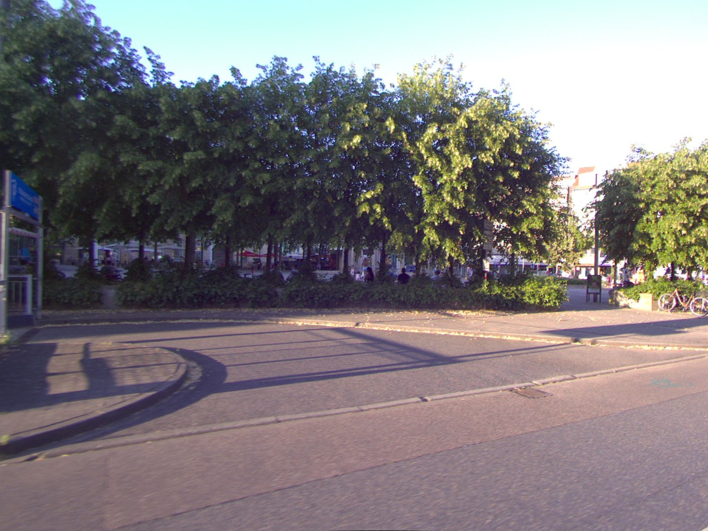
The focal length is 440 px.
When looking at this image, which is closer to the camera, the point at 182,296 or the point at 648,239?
the point at 182,296

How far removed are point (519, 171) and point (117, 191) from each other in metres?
12.7

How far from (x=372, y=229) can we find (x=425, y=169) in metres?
2.71

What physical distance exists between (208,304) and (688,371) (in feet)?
39.4

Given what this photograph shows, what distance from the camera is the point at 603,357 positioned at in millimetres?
7816

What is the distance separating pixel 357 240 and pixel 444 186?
321cm

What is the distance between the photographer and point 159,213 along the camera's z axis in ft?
40.9

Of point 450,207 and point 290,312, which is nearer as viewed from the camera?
point 290,312

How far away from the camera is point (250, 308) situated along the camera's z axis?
1274cm

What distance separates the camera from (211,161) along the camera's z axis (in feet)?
42.2

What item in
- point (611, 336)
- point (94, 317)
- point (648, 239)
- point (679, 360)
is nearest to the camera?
point (679, 360)

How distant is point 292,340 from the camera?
853cm

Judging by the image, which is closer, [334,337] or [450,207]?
[334,337]

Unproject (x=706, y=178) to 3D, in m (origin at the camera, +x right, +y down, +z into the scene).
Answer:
(14.95, -3.56, 17.56)

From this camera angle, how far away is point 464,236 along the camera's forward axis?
15403 millimetres

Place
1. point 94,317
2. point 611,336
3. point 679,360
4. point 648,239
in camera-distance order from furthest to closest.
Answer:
1. point 648,239
2. point 94,317
3. point 611,336
4. point 679,360

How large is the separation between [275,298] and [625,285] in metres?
14.7

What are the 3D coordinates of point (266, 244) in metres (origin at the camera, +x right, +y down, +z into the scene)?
(-2.92, -0.69, 14.89)

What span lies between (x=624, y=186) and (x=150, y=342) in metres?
18.3

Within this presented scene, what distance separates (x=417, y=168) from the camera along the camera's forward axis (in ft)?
43.7

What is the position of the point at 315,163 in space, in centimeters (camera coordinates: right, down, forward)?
(-110, -284, 1283)

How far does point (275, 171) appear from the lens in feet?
43.2

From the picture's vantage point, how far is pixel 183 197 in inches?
493
